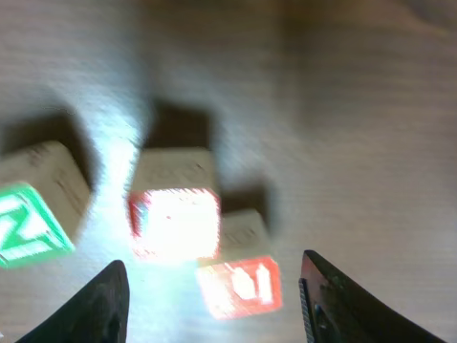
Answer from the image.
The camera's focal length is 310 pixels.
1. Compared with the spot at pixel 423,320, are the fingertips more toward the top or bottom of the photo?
The fingertips are nearer the top of the photo than the spot at pixel 423,320.
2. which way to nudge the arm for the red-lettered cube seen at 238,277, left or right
To center on the red-lettered cube seen at 238,277, the arm must translate right.
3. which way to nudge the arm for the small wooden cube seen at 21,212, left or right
To center on the small wooden cube seen at 21,212, the arm must translate left.
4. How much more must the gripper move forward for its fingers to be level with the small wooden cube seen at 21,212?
Moving straight along its axis, the tool tip reaches the level of the small wooden cube seen at 21,212 after 0.011 m.
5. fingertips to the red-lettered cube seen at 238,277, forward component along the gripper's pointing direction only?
The forward distance from the fingertips along the approach axis to the red-lettered cube seen at 238,277 is 0.020 m.
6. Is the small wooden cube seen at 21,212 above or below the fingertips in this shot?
The small wooden cube seen at 21,212 appears above the fingertips in the shot.
